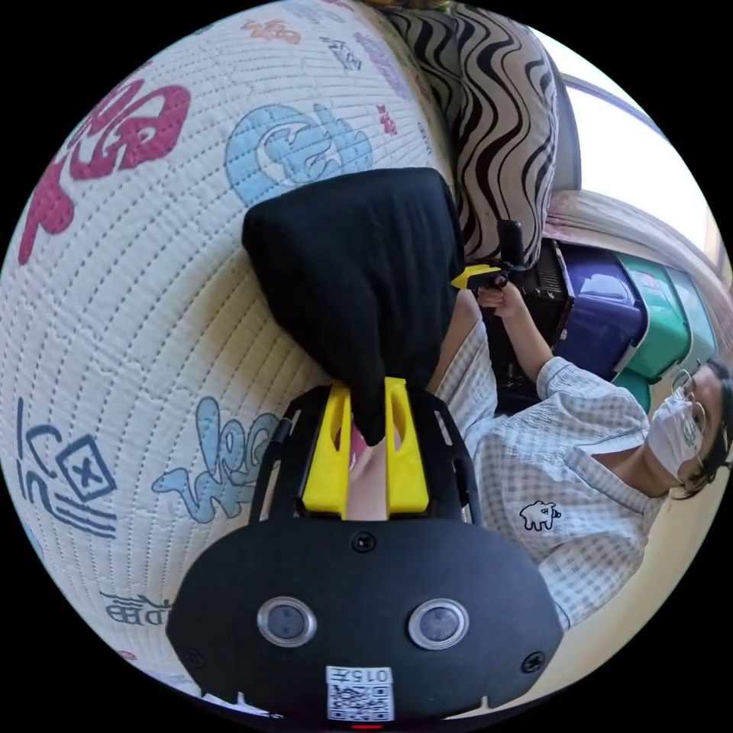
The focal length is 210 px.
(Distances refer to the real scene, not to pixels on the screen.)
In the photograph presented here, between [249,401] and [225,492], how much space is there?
0.08 meters

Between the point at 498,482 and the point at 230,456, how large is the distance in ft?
1.70

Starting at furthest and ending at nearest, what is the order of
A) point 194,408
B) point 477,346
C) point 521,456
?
point 477,346 > point 521,456 > point 194,408

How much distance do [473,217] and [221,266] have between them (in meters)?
0.80

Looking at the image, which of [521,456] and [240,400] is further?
[521,456]

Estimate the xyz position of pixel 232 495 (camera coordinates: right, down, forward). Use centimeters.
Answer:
(-11.5, 10.3, 14.2)

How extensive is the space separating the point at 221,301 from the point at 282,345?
63mm

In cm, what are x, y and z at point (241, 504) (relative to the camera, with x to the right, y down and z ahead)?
(-11.3, 11.6, 15.0)

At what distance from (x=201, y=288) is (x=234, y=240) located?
3.8 centimetres

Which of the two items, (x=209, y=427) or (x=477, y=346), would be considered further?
(x=477, y=346)

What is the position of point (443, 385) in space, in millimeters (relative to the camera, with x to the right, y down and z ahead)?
(228, 34, 628)

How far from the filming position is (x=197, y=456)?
11.5cm

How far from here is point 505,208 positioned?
48.9cm

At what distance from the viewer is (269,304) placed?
0.14 metres

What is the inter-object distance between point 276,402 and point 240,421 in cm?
3.5

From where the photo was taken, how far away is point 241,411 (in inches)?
5.70

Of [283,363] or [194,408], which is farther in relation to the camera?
[283,363]

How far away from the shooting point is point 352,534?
1.87 inches

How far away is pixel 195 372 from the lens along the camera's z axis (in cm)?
10.9

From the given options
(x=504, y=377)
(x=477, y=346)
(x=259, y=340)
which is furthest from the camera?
(x=504, y=377)

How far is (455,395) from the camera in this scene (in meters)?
0.60

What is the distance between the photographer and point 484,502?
40.6 cm

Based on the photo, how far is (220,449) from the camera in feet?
0.43
